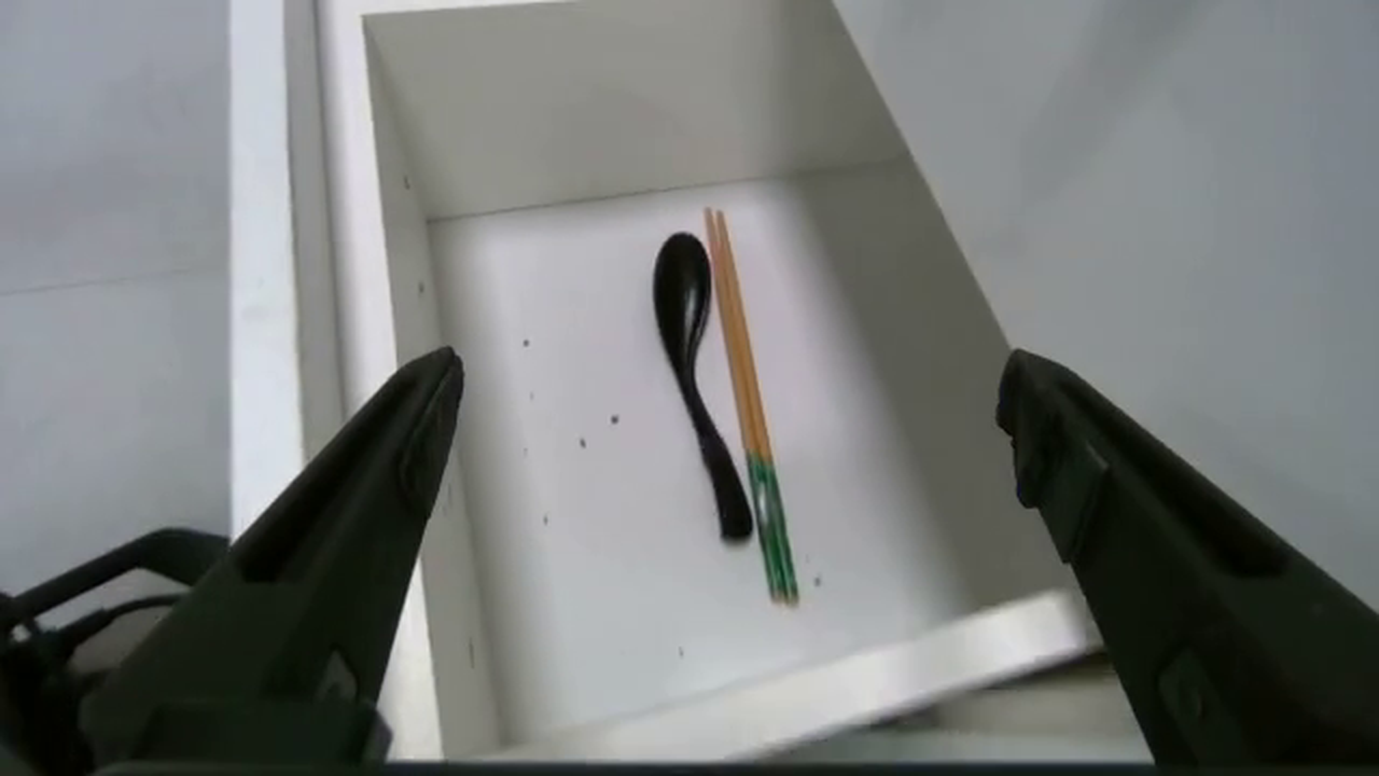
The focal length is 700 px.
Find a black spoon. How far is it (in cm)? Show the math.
Location: (681, 283)
Endpoints: (674, 236), (724, 540)
Apparent size = √((724 − 674)² + (540 − 236)²) = 308 px
Real size ≈ 15.6 cm
Distance = focal length × real size / apparent size = 700 × 15.6 / 308 = 35.5 cm
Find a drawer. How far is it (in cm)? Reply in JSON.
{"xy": [539, 128], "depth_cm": 36.4}
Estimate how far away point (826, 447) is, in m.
0.347
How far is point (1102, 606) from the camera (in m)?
0.094
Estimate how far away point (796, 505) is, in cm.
33.6
